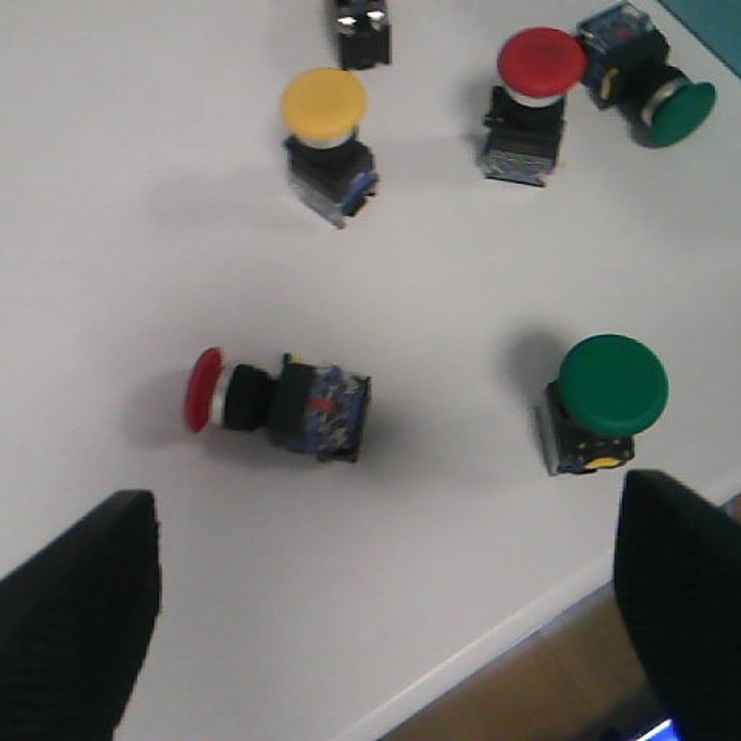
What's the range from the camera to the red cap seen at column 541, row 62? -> roughly 33.5cm
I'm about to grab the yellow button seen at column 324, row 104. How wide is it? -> roughly 3.6cm
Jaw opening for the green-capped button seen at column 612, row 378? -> roughly 3.8cm
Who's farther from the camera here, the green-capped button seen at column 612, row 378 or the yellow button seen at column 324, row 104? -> the yellow button
